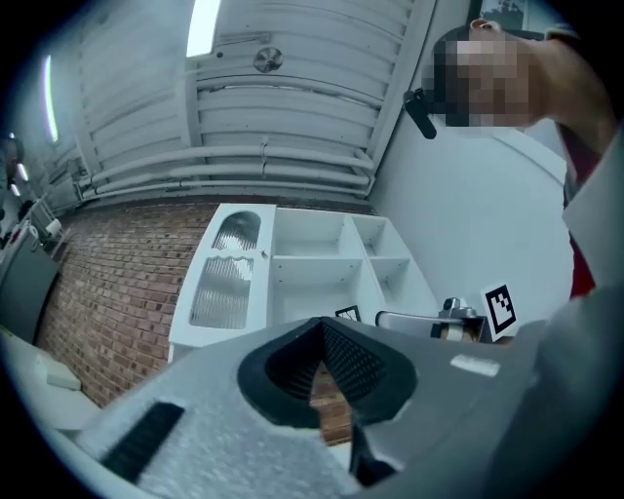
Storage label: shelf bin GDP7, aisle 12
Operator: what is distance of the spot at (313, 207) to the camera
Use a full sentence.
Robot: The distance from the camera to the spot at (313, 207) is 134.7 cm.
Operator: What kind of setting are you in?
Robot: An indoor room with brickwork
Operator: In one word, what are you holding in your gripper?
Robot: Nothing
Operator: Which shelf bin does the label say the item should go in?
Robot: The item should go in shelf bin GDP7.
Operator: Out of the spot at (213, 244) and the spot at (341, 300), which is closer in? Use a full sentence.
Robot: Of the two, the spot at (213, 244) and the spot at (341, 300), the one nearest the camera is the spot at (213, 244).
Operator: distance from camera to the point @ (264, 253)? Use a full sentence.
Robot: In this image, the depth of the point @ (264, 253) is roughly 53.1 cm.
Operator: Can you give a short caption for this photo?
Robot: A fisheye view from a gripper shows a white cabinet by a brick wall, with a person leaning in at the right.
